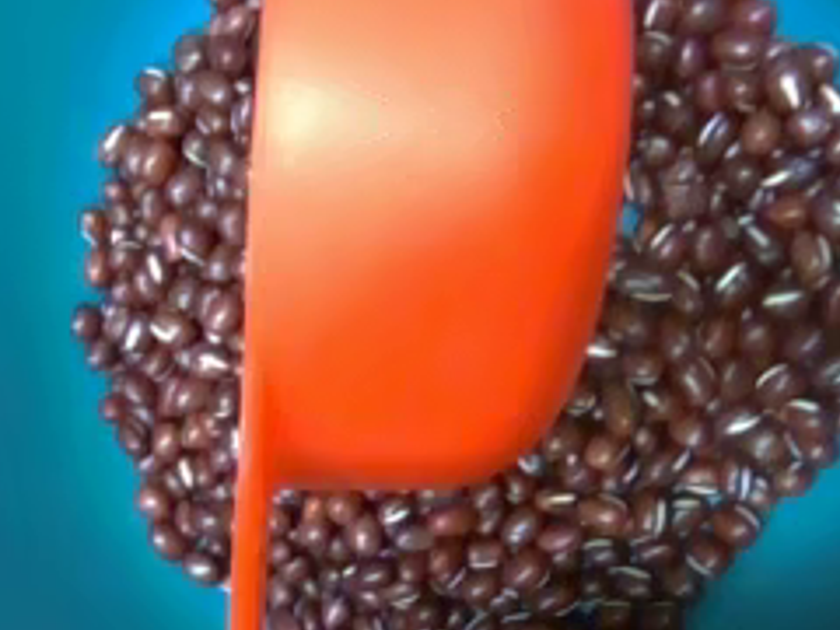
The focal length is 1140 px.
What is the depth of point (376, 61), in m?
0.096
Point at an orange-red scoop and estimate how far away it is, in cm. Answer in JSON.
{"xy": [446, 64], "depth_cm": 9.6}
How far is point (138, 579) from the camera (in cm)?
19.5
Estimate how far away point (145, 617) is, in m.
0.191
